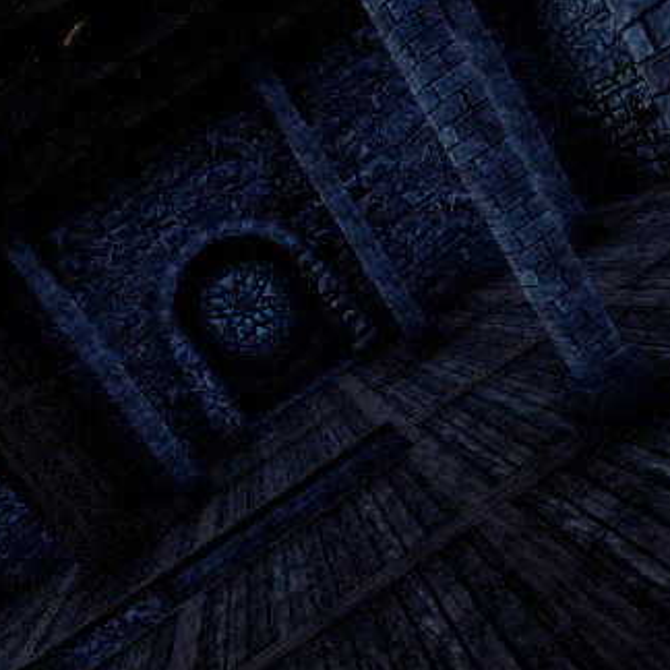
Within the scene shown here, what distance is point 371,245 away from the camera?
1108 cm

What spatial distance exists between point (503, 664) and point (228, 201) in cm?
1128

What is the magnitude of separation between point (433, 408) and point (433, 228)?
6636mm

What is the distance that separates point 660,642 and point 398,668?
167 centimetres

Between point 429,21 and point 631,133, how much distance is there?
9.71 metres

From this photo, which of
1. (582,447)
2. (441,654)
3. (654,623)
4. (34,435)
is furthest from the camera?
(34,435)

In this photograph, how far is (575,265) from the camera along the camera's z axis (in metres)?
5.11

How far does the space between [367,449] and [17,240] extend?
20.6 feet

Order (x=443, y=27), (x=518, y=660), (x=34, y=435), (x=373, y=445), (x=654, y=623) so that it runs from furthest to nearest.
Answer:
(x=34, y=435)
(x=373, y=445)
(x=443, y=27)
(x=518, y=660)
(x=654, y=623)

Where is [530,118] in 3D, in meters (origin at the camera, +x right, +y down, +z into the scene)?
(3.24, -3.53, 11.29)

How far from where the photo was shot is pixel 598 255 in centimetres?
1035

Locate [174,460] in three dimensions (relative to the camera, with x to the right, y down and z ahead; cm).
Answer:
(-266, 211, 1088)

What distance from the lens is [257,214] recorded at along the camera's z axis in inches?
533

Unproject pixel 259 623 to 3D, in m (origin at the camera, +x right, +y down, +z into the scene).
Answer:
(-0.67, 2.59, 5.73)

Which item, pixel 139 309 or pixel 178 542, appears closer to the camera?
pixel 178 542

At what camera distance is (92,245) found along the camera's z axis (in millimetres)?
13178

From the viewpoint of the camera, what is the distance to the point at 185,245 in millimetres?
13308

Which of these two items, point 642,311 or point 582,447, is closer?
point 582,447

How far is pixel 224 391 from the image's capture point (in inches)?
548

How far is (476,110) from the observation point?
16.2 ft

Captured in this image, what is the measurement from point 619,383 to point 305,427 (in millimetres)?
6810

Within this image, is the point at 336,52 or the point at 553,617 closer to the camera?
the point at 553,617

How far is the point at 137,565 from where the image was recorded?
976 cm
